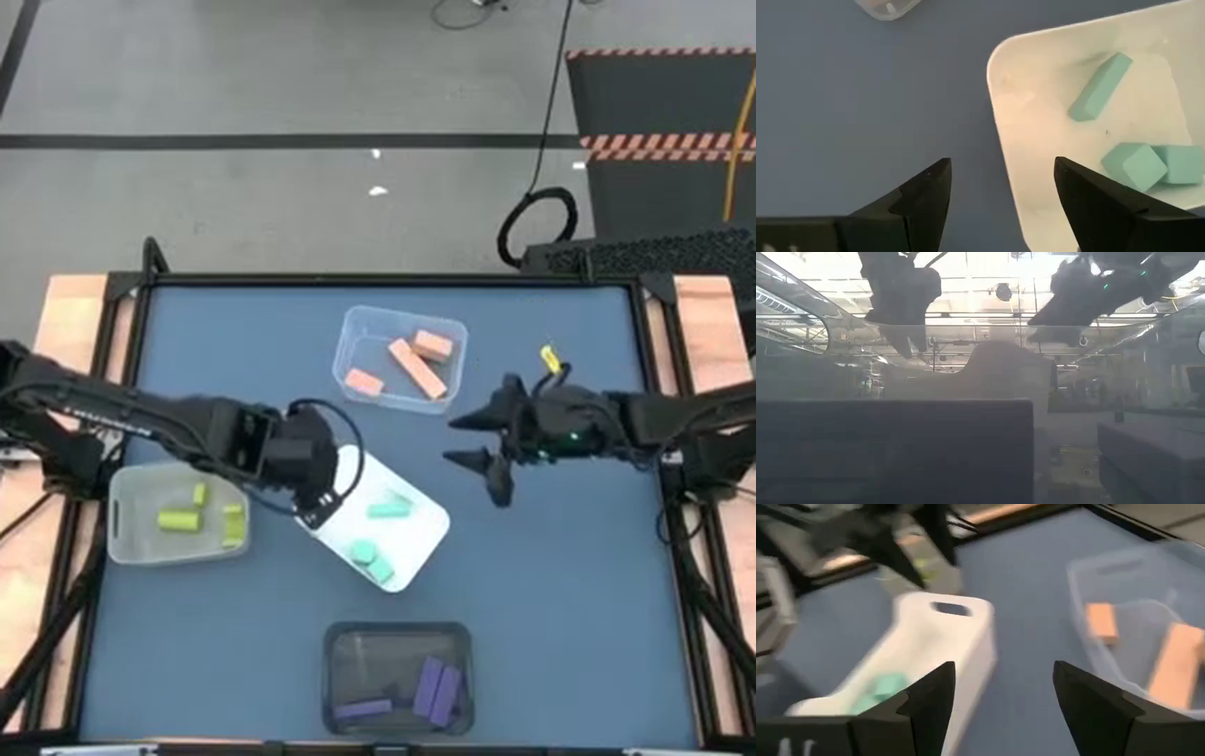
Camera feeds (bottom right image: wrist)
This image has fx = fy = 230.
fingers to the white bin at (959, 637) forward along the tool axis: 20.1 centimetres
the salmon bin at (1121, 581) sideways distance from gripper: 17.2 centimetres to the right
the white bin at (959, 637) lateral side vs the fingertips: left
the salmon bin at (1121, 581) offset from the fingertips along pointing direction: 20.1 centimetres
